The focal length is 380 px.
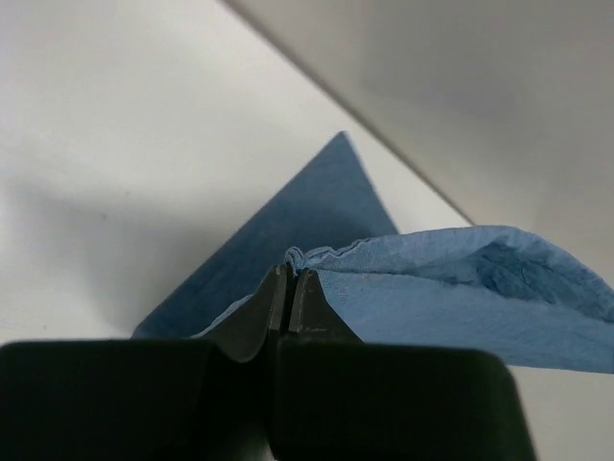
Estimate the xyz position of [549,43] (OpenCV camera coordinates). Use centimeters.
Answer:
(21.6, -17.0, 33.3)

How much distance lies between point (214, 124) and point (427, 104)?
272 mm

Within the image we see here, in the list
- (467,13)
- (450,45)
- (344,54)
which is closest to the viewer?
(467,13)

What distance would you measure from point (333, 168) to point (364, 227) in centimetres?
11.1

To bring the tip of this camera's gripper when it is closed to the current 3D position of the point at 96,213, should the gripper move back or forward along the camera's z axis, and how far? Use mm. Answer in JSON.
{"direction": "forward", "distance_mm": 217}

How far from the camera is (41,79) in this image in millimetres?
333

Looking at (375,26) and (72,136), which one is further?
(375,26)

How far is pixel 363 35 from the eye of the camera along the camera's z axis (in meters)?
0.41

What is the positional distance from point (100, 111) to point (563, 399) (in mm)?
1071

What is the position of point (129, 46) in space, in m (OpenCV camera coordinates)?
(-0.179, -0.189, 0.376)

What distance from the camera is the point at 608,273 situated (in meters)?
0.78

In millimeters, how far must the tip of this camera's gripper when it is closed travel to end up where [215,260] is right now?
315

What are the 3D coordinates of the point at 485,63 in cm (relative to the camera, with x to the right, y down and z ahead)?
(18.3, -17.5, 38.3)

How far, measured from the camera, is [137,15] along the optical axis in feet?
1.24

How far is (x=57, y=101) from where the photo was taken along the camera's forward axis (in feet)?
1.12

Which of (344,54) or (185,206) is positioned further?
(344,54)

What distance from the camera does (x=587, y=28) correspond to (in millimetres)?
306

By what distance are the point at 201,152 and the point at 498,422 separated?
1.429 feet

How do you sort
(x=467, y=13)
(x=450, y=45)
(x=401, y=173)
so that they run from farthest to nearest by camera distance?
(x=401, y=173) > (x=450, y=45) > (x=467, y=13)

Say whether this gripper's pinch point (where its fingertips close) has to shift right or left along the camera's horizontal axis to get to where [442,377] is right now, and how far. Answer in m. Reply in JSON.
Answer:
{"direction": "right", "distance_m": 0.018}

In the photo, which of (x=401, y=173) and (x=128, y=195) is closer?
(x=128, y=195)

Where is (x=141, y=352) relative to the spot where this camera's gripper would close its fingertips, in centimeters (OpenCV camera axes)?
(-0.9, -0.6, -11.6)

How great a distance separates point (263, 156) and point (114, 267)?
217mm

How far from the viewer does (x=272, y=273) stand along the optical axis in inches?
5.33

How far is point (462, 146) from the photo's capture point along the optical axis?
54.9 centimetres

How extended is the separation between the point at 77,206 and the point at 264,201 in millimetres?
209

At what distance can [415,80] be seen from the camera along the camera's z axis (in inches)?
17.78
